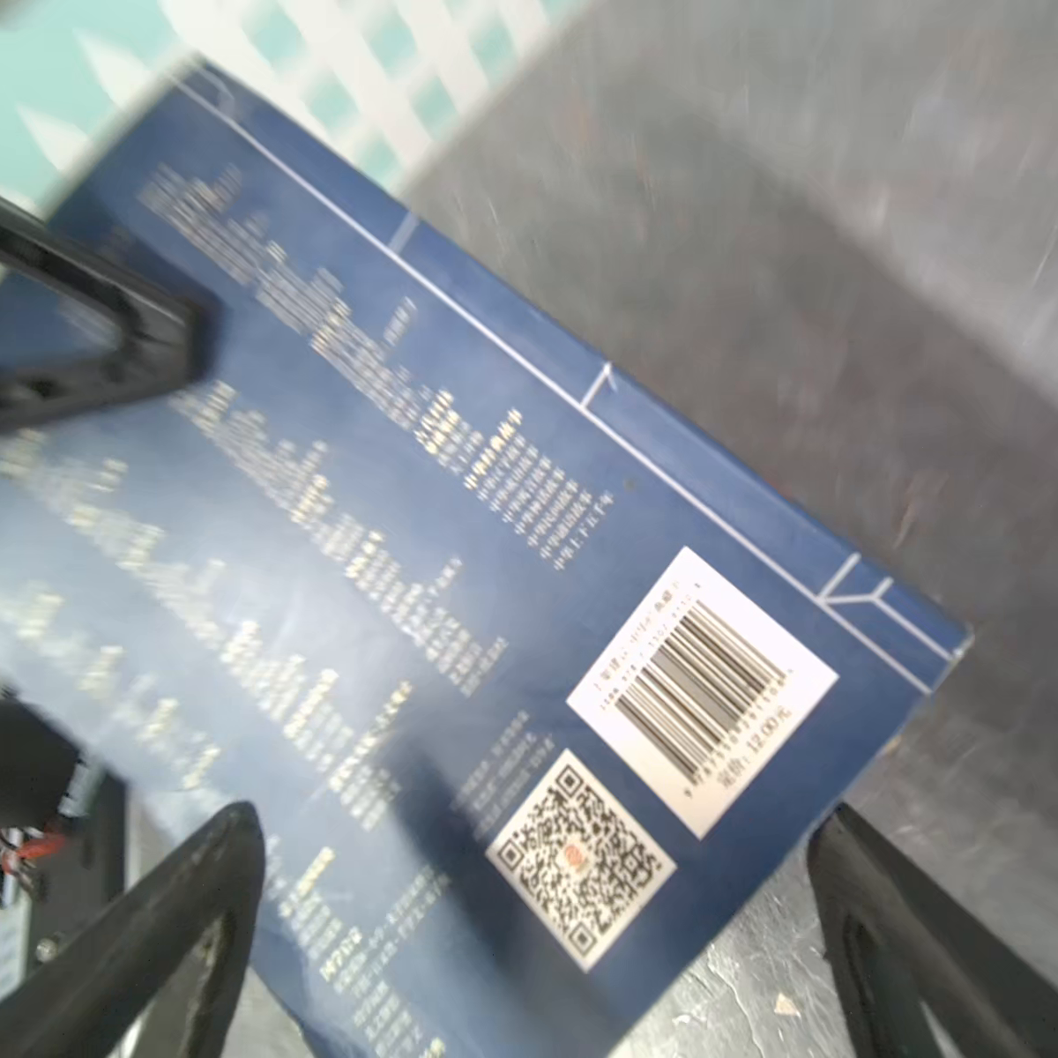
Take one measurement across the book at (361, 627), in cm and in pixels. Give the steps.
True size ≈ 15.9 cm
Endpoints: (87, 419), (738, 913)
Size in the image = √((738 - 87)² + (913 - 419)²) = 817 px
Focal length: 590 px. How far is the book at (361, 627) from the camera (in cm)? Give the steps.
Depth = focal length · true size / size in the image = 590 · 15.9 / 817 = 11.5 cm
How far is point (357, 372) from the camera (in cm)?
12.1
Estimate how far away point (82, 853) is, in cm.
32.2
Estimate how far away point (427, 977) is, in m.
0.10
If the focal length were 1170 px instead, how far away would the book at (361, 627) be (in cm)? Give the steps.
Depth = focal length · true size / size in the image = 1170 · 15.9 / 817 = 22.8 cm
